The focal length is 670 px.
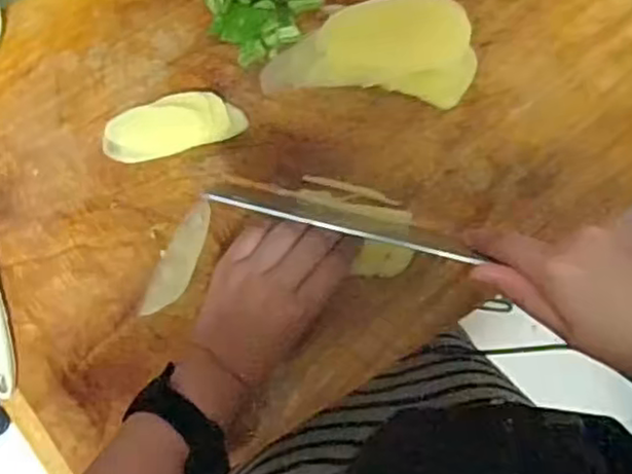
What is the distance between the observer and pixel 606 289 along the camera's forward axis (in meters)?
0.348

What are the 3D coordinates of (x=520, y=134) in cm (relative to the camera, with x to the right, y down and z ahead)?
(14.5, -7.6, 50.4)

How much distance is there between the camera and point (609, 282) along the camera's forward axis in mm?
349

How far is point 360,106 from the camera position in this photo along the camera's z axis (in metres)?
0.487

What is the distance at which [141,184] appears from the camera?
1.547 feet

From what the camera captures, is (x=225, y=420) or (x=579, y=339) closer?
(x=579, y=339)

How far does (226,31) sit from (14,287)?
23.8 centimetres

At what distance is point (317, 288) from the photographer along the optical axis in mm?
420

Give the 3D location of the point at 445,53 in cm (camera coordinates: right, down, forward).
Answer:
(8.7, -12.7, 47.1)

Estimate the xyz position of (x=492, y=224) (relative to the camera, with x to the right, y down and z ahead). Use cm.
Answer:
(12.4, -1.0, 50.4)

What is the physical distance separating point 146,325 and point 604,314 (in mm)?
290

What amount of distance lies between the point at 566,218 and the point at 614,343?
0.178m

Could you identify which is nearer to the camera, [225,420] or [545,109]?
[225,420]

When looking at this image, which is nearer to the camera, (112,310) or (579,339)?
(579,339)

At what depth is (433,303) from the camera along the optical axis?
1.604 ft

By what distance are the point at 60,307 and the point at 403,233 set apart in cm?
24.6

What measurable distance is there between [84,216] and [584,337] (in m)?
0.325

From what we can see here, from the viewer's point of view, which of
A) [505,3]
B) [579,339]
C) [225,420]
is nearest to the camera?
[579,339]

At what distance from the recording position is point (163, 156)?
471mm

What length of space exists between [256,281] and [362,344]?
10.6 cm

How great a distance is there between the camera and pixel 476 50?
50.2 centimetres

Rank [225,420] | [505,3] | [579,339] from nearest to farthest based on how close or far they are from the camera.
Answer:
[579,339]
[225,420]
[505,3]

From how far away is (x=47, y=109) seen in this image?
46.8 cm
